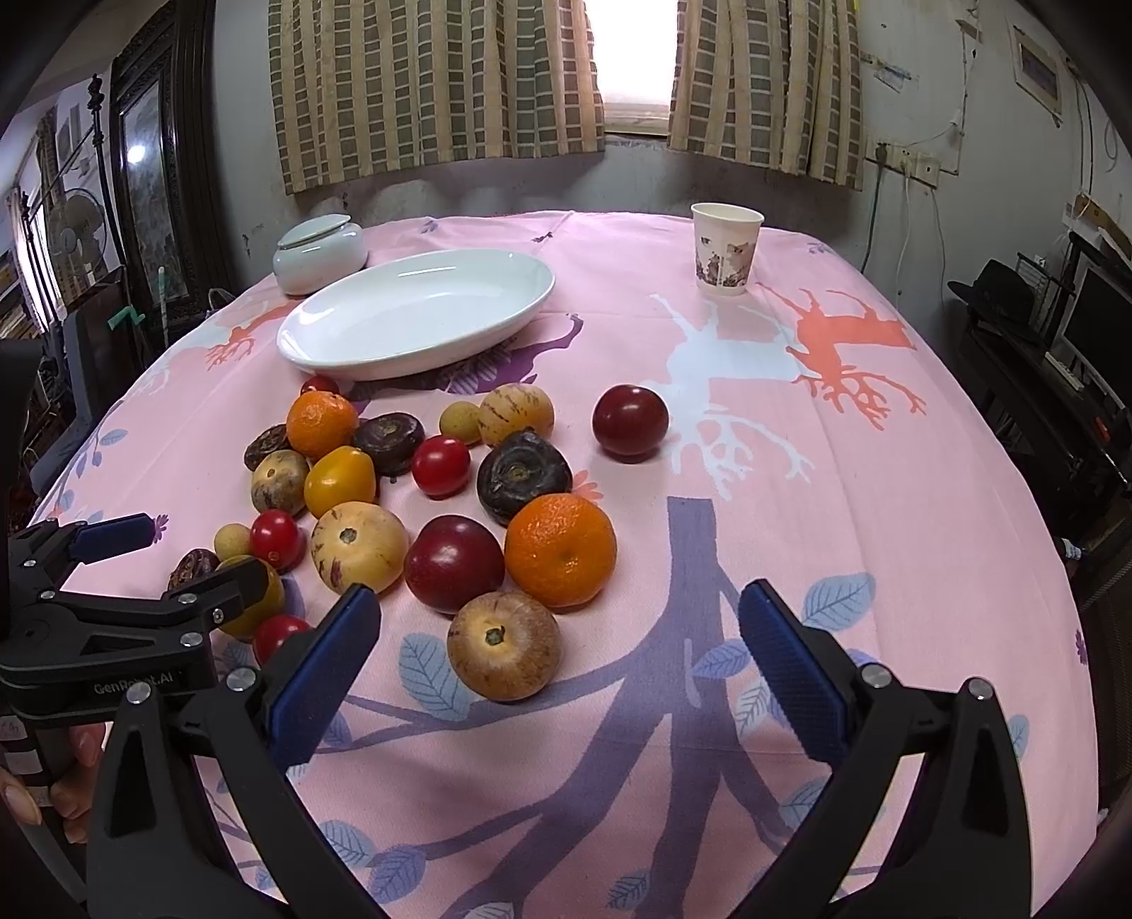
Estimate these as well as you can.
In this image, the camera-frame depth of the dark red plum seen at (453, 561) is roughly 160 mm.
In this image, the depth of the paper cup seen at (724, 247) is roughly 350 mm.
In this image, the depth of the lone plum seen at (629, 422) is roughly 221 mm.
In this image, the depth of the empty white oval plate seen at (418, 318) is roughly 371 mm.
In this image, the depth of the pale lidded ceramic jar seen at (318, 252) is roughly 442 mm.
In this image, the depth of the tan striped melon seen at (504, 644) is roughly 137 mm.
